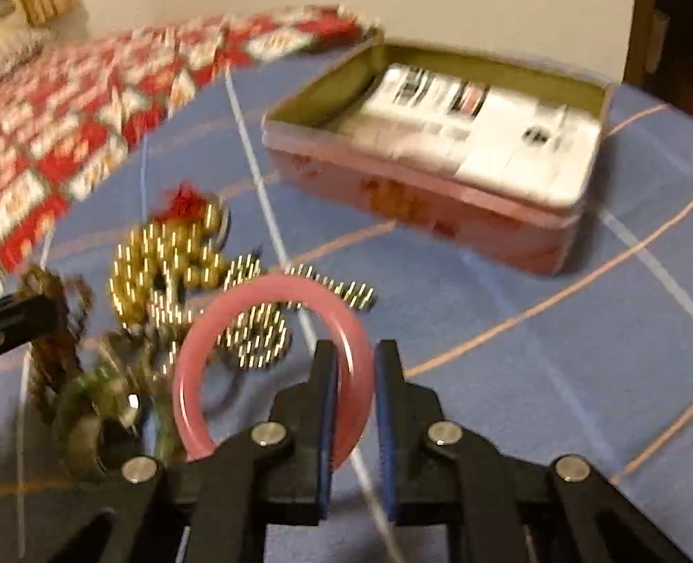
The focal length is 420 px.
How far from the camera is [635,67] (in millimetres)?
966

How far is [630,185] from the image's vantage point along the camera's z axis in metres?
0.219

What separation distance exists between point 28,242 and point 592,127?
48.7 cm

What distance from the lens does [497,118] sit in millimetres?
280

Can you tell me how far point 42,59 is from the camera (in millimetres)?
1075

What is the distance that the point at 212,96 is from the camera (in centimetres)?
36.6

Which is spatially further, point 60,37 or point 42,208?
point 60,37

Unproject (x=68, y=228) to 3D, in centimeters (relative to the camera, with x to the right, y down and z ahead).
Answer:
(-22.3, -3.8, 28.1)

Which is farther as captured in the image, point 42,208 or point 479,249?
point 42,208

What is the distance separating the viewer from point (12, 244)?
30.7 centimetres

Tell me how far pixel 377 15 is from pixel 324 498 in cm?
161.2

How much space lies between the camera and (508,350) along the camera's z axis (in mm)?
176

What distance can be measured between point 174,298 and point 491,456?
0.639ft

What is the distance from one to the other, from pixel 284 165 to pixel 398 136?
8.8cm

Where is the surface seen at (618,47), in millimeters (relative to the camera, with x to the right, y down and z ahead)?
(855, -709, 947)

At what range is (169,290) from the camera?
222 mm

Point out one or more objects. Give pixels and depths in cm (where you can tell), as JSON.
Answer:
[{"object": "pink bangle", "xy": [270, 363]}, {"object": "blue cloth", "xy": [602, 328], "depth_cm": 17.0}]
